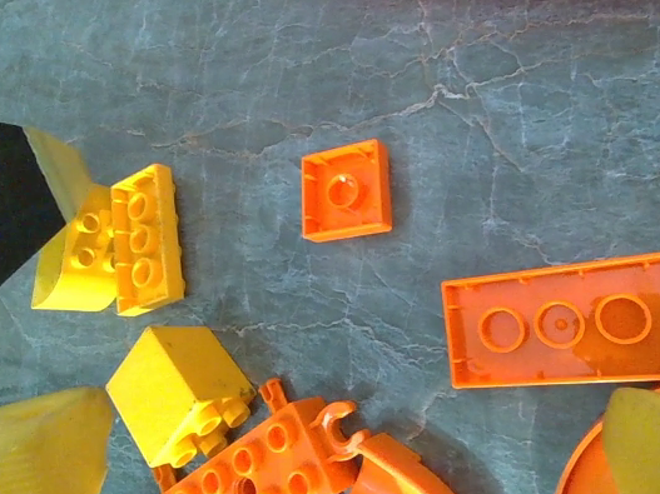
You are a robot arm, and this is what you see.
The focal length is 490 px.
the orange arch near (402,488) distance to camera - 148 millimeters
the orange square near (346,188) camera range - 177 millimeters
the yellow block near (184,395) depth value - 172 millimeters
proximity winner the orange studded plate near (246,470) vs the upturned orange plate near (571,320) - the upturned orange plate
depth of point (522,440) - 144 millimeters
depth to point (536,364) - 135 millimeters
